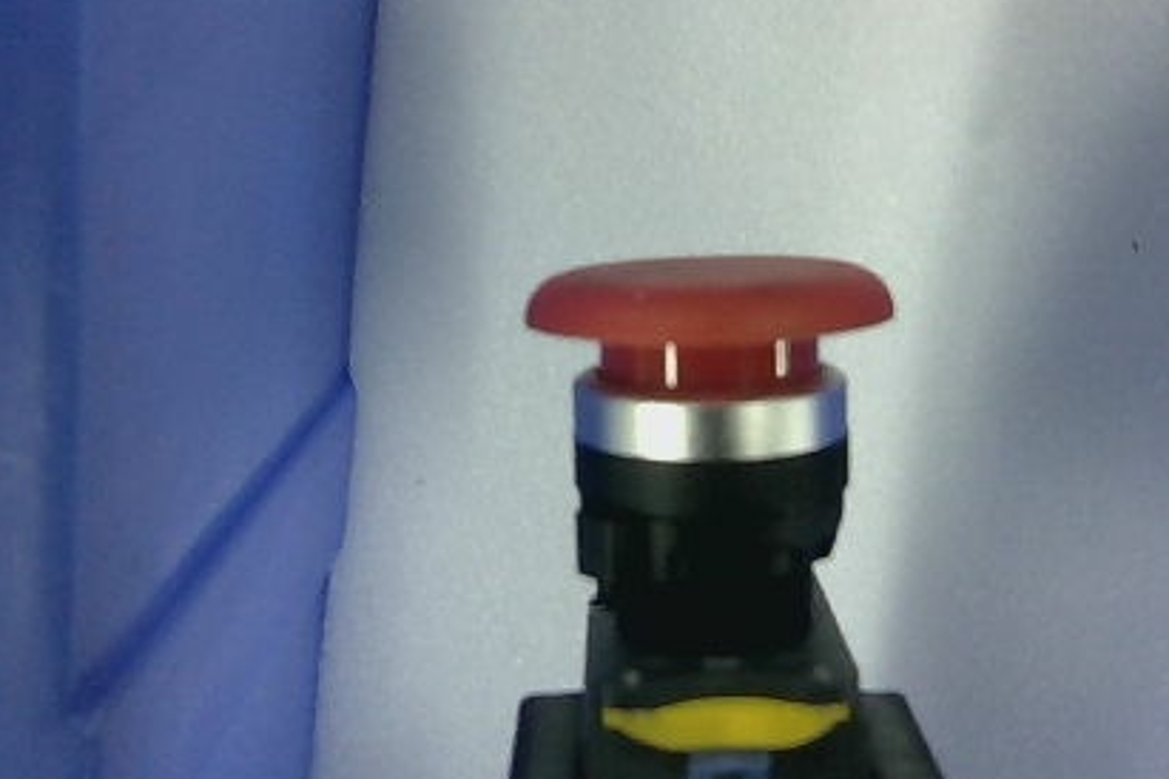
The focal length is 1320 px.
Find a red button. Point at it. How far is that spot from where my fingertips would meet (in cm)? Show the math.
Where the fingertips would meet: at (711, 774), depth: about 16.0 cm
Red button: at (686, 325), depth: about 13.7 cm
Ahead = object depth - fingertip depth = 13.7 - 16.0 = -2.3 cm
Right of the fingertips: about -0.4 cm
Down from the fingertips: about -5.5 cm
Distance = sqrt(ahead^2 + right^2 + down^2) = sqrt((-2.3)^2 + (-0.4)^2 + (-5.5)^2) = 6.0 cm
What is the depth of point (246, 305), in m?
0.176
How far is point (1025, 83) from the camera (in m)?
0.225
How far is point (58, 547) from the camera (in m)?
0.130
